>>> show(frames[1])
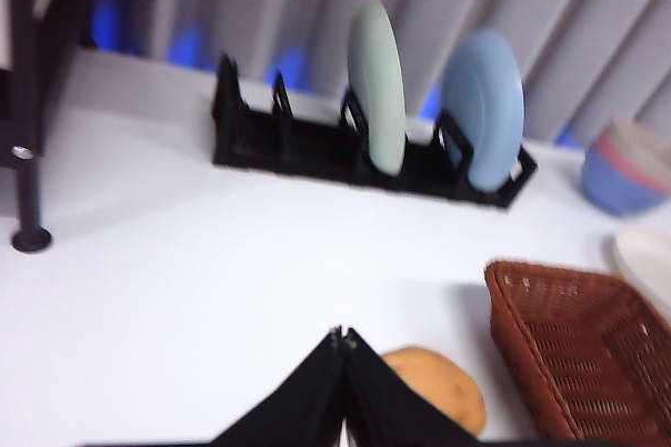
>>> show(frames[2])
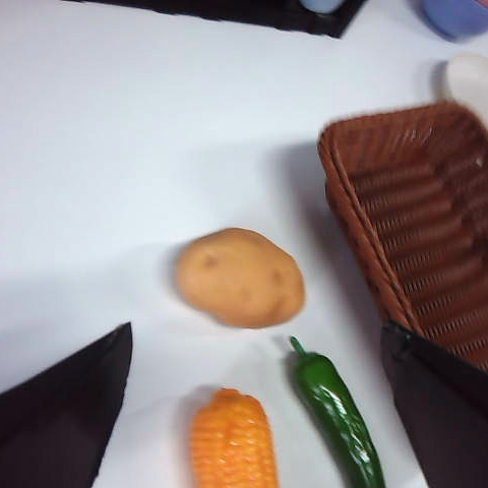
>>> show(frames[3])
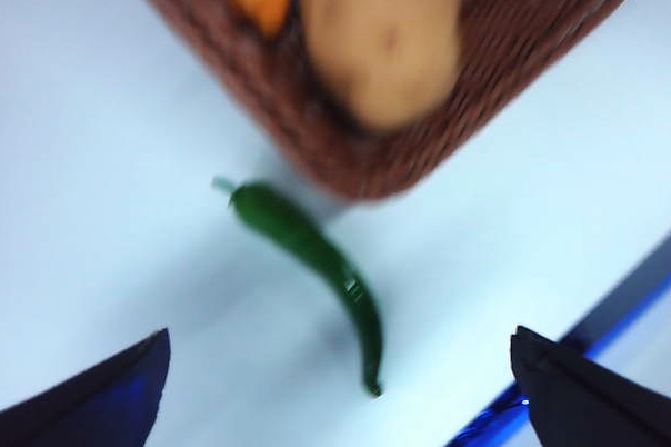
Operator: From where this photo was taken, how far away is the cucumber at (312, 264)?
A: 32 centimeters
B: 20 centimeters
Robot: A
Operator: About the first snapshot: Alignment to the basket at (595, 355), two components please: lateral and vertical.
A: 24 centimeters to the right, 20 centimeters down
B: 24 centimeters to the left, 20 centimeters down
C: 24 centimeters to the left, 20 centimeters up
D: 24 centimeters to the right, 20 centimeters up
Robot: A
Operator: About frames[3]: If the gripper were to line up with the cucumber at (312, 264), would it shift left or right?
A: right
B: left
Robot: B
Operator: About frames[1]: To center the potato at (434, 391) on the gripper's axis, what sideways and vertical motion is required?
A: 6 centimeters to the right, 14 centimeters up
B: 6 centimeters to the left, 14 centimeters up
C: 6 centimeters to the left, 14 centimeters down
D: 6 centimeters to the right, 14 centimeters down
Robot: D
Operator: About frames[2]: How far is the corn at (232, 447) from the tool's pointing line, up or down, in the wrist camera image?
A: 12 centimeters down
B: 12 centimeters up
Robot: A
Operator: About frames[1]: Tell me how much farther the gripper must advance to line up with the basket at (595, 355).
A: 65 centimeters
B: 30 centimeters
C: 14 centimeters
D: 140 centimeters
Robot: B
